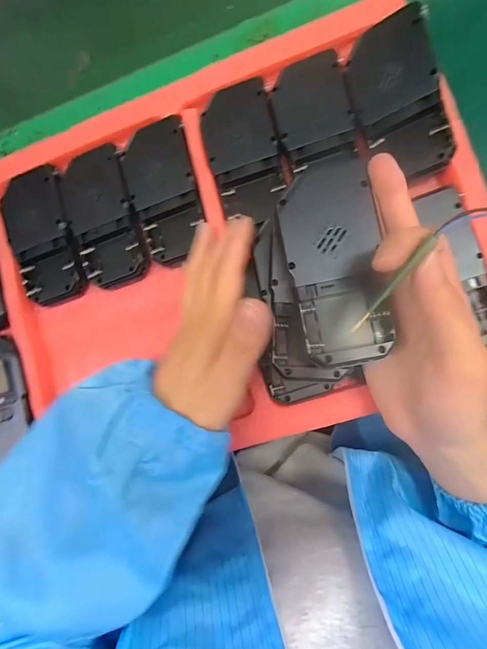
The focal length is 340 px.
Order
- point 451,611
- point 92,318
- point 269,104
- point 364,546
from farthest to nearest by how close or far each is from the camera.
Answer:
1. point 92,318
2. point 269,104
3. point 364,546
4. point 451,611

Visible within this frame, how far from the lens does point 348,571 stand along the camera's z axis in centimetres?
23.7

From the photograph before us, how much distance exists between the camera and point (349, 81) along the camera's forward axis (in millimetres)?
259

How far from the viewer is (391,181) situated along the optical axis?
0.195m

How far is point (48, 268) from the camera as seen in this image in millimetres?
298

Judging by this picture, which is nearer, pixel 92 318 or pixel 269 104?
pixel 269 104

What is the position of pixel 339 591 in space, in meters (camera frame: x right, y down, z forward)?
(0.063, 0.176, 0.225)

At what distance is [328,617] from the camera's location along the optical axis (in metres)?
0.212

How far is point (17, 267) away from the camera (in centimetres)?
30.2

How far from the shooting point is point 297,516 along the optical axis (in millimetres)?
293

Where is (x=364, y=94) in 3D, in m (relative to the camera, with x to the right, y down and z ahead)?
(0.090, -0.172, 0.255)

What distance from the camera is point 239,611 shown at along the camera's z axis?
0.214 meters

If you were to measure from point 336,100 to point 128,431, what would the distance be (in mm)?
279

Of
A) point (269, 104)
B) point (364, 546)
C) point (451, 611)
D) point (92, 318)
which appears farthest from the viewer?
point (92, 318)

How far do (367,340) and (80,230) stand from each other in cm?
24.9

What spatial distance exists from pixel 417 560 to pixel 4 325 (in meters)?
0.365

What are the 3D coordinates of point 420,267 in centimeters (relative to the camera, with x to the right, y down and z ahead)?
(8.0, -2.6, 15.4)

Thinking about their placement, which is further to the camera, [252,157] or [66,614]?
[252,157]

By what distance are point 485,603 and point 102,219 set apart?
1.210 ft

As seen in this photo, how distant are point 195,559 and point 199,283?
0.674 ft

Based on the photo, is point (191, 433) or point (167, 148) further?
point (167, 148)

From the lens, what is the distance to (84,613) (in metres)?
0.206

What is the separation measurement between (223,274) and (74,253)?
152mm
